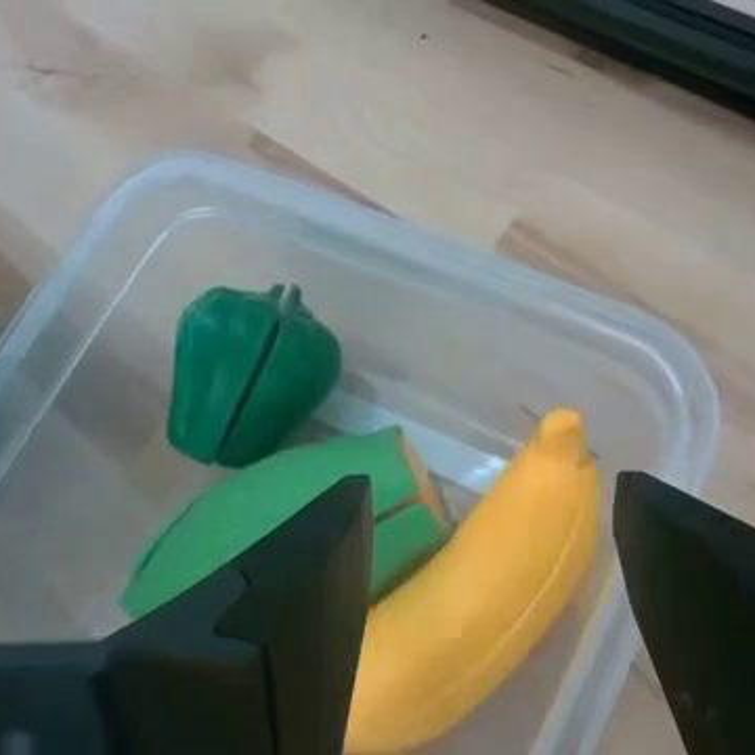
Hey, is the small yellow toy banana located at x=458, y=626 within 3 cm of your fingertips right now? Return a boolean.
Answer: false
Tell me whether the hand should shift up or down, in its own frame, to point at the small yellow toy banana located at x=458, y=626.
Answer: down
